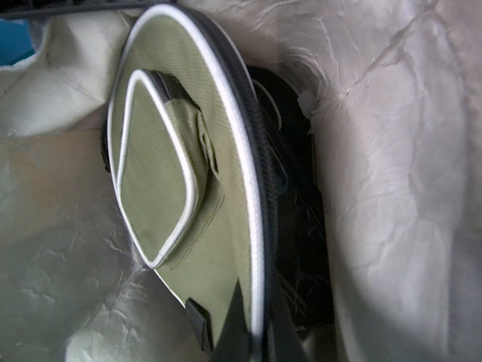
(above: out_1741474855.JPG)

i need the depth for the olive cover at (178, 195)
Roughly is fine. 12 cm
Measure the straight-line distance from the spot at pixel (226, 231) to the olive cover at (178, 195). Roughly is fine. 4 cm
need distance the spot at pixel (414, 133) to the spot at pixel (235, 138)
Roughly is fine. 7 cm
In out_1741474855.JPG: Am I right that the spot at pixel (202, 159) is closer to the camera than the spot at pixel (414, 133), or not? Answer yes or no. no
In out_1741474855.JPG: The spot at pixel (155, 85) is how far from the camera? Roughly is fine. 10 cm
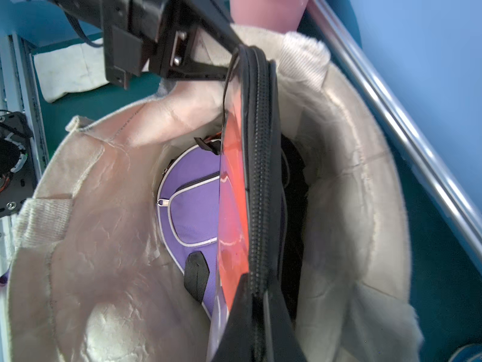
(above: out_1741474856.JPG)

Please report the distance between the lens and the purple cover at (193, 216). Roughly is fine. 36 cm
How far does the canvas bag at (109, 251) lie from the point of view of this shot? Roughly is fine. 27 cm
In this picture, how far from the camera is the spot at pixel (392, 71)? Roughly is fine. 44 cm
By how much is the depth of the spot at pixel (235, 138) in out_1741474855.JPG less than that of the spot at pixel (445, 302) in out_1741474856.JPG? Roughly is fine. 31 cm
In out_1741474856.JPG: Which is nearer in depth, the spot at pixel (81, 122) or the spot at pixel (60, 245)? the spot at pixel (81, 122)
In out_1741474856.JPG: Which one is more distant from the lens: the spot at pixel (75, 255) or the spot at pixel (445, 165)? the spot at pixel (445, 165)
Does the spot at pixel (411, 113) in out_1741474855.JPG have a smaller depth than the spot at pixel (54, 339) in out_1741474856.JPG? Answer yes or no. yes
